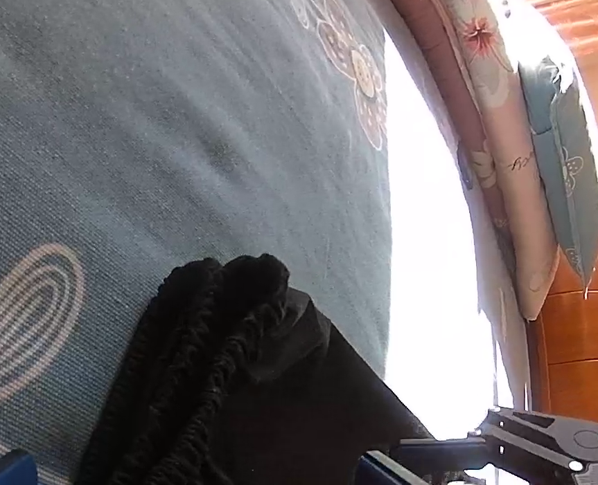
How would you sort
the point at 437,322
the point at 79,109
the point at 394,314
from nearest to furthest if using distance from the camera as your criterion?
the point at 79,109 < the point at 394,314 < the point at 437,322

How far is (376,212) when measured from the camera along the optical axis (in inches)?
17.58

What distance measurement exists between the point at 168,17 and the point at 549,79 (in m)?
0.965

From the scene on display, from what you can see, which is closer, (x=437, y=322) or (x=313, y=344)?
(x=313, y=344)

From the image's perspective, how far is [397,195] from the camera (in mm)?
521

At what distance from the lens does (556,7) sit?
209.7 cm

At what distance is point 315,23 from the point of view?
17.51 inches

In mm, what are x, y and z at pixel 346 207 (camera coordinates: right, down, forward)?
(36, -26, 389)

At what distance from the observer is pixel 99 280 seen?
0.171 m

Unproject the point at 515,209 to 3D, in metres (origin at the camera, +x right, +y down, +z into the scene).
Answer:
(0.555, -0.101, 1.238)

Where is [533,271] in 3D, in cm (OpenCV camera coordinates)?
(67.3, 5.7, 137.1)

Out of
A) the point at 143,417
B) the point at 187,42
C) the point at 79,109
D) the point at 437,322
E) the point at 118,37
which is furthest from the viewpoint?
the point at 437,322

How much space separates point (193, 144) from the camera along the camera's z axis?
238 mm

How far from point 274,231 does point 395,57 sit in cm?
53.7

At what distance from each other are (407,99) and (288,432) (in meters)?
0.569

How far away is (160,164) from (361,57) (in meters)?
0.399

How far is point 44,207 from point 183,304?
60mm

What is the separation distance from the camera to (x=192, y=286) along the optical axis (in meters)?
0.184

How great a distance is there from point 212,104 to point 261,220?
0.217 ft

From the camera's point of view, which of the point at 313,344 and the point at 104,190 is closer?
the point at 104,190

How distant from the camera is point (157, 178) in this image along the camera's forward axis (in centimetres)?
21.1

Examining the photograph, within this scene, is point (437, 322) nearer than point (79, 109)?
No

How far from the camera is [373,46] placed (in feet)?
2.017
